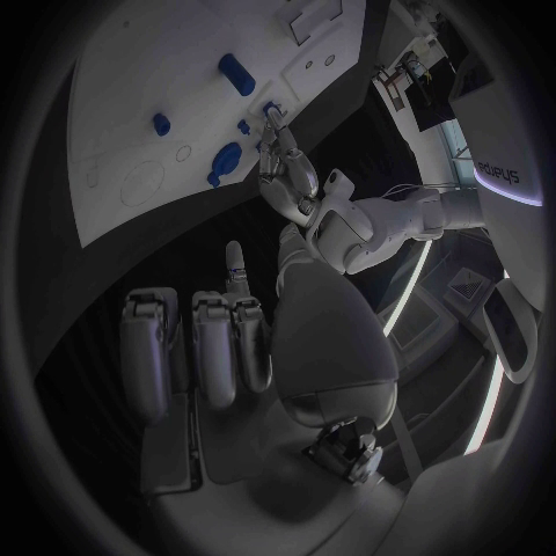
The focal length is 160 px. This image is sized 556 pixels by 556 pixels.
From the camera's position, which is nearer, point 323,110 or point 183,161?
point 183,161

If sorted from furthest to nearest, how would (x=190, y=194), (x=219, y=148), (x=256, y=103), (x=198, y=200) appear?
(x=198, y=200), (x=190, y=194), (x=219, y=148), (x=256, y=103)

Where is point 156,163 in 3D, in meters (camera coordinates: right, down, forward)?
(-0.141, -0.109, 0.135)

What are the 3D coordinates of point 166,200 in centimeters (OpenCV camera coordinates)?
(-17.7, -10.1, 20.5)

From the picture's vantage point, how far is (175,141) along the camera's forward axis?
13.3cm

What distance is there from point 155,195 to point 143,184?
1.41 inches

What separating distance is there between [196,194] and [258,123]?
0.541 ft

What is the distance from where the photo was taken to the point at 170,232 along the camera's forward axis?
0.307m

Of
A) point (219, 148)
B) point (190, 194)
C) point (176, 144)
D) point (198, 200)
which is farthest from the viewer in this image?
point (198, 200)

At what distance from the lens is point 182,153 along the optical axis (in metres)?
0.157

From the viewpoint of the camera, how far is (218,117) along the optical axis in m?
0.151

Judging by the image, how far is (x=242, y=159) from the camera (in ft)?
0.987

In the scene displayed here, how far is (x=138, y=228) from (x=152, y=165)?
0.114 m

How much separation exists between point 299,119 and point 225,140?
0.227 metres

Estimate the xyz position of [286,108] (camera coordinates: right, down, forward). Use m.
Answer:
(0.022, -0.254, 0.223)

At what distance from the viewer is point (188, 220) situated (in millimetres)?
341

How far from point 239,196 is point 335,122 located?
0.473 meters

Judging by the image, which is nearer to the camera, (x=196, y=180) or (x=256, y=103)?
(x=256, y=103)

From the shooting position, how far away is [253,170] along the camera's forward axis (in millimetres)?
407

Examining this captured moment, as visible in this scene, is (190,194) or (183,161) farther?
(190,194)

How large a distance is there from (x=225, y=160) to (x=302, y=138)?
359mm

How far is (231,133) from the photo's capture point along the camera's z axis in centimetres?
20.1

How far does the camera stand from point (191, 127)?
123mm
